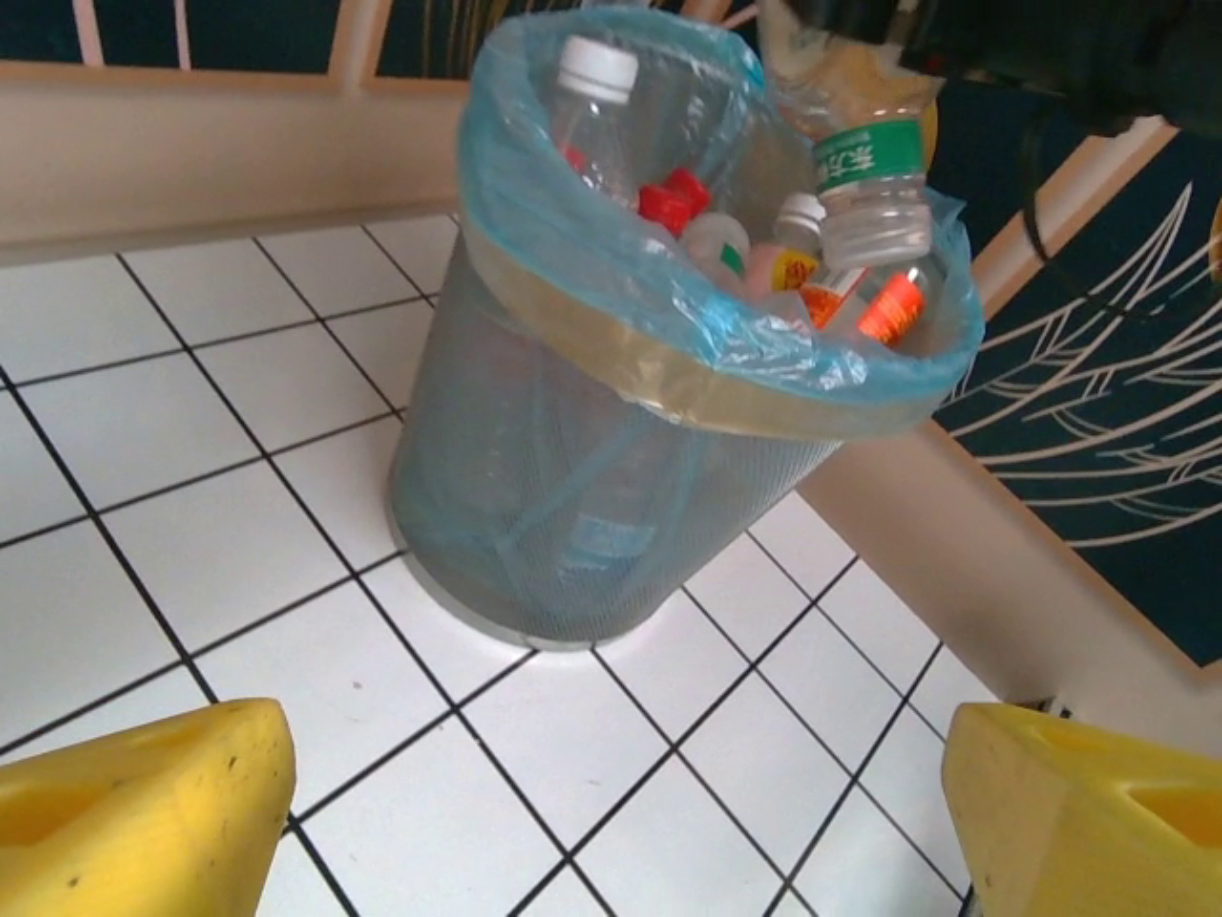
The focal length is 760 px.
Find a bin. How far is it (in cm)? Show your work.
Pixel: (613, 415)
Edges: (441, 297), (938, 399)
Size in the image = √((938 - 441)² + (399 - 297)²) = 507 px
True size ≈ 22.6 cm
Depth = focal length × true size / size in the image = 760 × 22.6 / 507 = 33.9 cm
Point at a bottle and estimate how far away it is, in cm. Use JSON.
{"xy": [846, 94], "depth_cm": 27.7}
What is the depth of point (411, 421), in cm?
42.7
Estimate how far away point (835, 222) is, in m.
0.30
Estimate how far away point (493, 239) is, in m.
0.28
